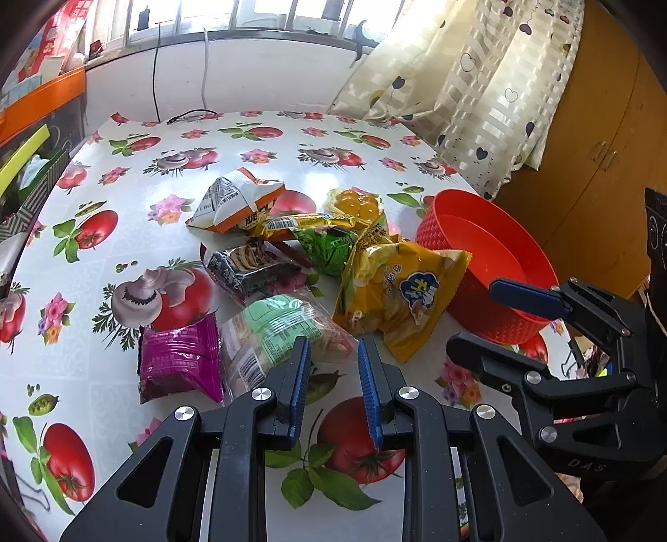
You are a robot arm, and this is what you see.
Check whether the point at [157, 236] lies at a greater depth than the point at [164, 355].
Answer:
yes
Check whether the point at [168, 326] lies at a greater depth than the point at [283, 408].
Answer:
yes
Check whether the point at [249, 68] lies at a greater depth than the point at [342, 177].
Answer:
yes
